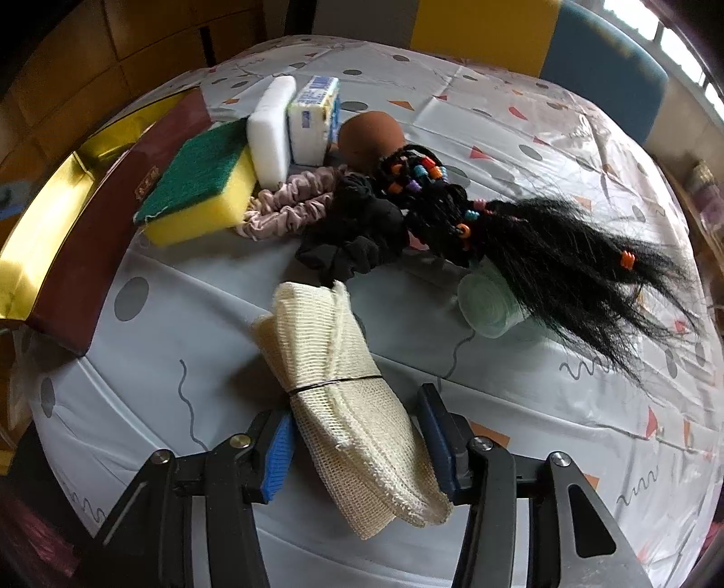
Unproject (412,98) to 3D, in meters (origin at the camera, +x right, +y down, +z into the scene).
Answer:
(0.064, -0.263, 0.257)

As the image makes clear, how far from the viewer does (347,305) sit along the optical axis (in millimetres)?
111

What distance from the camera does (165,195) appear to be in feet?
0.411

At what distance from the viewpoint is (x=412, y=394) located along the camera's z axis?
12.5cm

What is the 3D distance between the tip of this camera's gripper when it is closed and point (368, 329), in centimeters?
3.1

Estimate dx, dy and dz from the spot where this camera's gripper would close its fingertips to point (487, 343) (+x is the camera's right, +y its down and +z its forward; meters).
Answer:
(0.067, -0.022, 0.008)

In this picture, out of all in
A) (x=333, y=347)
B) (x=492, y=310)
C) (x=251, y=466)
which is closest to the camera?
(x=251, y=466)

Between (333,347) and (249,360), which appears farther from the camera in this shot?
(249,360)

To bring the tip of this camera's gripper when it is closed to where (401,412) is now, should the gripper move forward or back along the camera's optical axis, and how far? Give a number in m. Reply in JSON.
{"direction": "back", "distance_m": 0.029}

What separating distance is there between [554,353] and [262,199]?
0.646 feet

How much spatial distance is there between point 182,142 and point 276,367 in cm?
24.2

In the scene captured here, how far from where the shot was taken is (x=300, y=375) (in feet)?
0.293

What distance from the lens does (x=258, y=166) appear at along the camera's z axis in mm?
145

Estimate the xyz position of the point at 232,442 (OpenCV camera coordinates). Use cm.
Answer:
(-3.8, 3.8, 7.1)

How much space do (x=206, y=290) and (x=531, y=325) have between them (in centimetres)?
18.8

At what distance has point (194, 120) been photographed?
189 mm

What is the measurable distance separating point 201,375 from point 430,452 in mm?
110

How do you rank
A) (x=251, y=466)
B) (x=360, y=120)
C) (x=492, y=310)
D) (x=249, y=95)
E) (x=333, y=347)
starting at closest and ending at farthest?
(x=251, y=466)
(x=333, y=347)
(x=492, y=310)
(x=360, y=120)
(x=249, y=95)

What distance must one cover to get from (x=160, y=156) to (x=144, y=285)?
0.395ft

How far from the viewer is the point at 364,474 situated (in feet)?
0.255

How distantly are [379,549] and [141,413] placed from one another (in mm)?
136

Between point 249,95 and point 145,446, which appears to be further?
point 249,95

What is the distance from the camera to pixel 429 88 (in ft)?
0.952

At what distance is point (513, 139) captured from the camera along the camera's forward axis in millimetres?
234

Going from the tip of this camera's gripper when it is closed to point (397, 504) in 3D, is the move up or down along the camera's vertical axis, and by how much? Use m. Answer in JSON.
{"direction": "down", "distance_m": 0.022}

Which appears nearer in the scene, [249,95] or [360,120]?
[360,120]

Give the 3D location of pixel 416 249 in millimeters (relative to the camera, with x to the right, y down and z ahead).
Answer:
(33, -39, 158)
